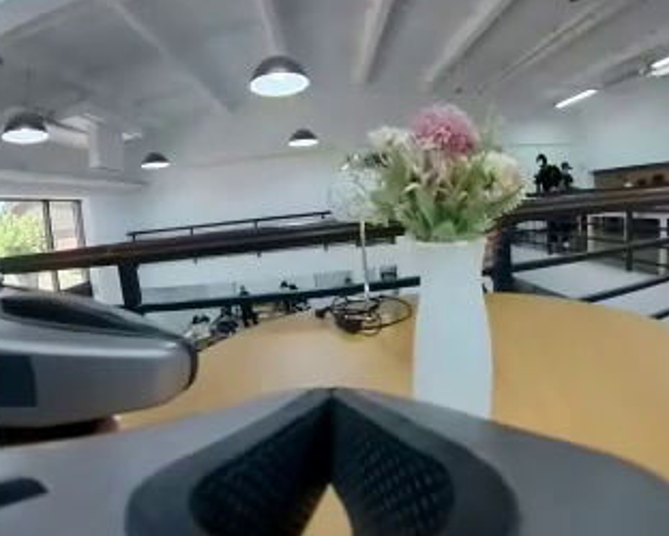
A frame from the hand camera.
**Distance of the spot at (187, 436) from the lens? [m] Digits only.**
0.07

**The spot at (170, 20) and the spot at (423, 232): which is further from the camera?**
spot at (170, 20)

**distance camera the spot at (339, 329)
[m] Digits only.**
0.69

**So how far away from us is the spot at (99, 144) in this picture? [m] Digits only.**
3.31

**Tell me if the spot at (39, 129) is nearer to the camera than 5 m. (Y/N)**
Y

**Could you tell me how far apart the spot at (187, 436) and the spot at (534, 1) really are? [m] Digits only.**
4.75

